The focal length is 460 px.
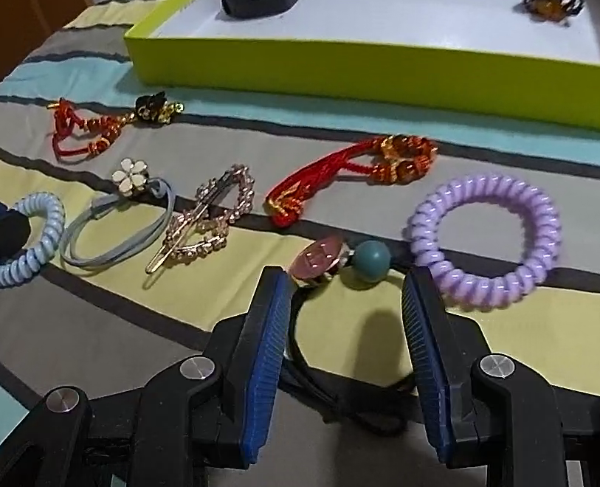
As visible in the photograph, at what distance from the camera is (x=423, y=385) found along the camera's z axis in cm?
8.8

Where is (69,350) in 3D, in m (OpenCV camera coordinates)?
(-0.088, 0.044, 0.154)

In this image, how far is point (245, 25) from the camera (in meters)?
0.272

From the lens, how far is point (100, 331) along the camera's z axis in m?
0.157

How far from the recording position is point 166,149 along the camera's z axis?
0.213m

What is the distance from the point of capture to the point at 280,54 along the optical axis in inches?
7.70

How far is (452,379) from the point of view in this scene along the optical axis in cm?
7.8

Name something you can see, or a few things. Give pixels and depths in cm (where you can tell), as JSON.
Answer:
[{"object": "purple coil tie", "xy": [482, 235]}, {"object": "rhinestone clip", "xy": [198, 220], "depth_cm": 17.8}, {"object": "lime green tray", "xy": [397, 63], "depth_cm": 17.6}, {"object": "teal bead", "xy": [371, 262], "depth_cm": 14.2}]

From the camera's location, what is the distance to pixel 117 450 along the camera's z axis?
0.073 metres

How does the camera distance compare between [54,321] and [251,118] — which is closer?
[54,321]

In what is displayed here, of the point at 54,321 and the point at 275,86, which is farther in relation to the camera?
the point at 275,86

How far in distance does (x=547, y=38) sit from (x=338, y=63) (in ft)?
0.405

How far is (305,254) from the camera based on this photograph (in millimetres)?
154

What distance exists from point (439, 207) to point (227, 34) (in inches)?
7.64

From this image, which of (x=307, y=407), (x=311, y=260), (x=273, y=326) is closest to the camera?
(x=273, y=326)

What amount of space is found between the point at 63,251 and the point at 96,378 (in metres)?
0.067

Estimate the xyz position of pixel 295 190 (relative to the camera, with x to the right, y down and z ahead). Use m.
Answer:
(-0.002, -0.021, 0.175)

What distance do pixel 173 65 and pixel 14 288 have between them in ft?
0.473
